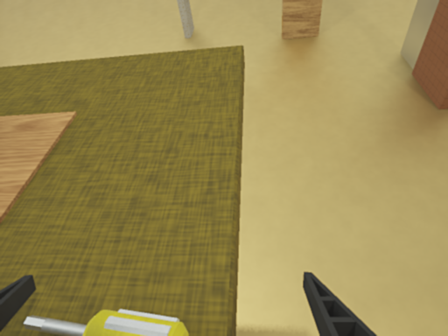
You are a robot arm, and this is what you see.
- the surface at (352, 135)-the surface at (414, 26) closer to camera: surface at (352, 135)
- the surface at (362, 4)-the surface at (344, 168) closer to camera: surface at (344, 168)
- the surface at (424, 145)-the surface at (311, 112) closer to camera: surface at (424, 145)
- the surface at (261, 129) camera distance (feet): 4.0
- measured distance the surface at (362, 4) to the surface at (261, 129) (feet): 5.1
